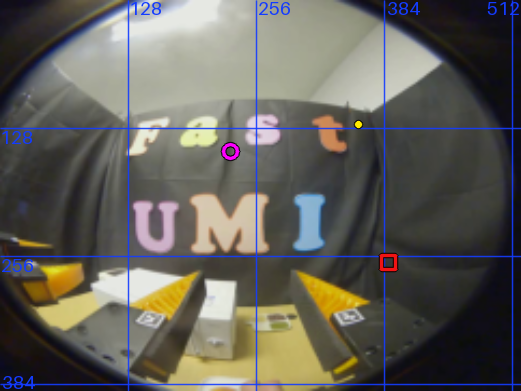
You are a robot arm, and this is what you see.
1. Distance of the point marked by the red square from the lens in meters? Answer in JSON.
{"value_m": 0.681}
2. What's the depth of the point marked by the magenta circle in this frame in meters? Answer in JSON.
{"value_m": 0.822}
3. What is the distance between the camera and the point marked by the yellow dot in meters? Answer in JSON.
{"value_m": 0.912}
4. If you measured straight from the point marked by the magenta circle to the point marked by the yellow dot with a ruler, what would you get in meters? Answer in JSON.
{"value_m": 0.836}
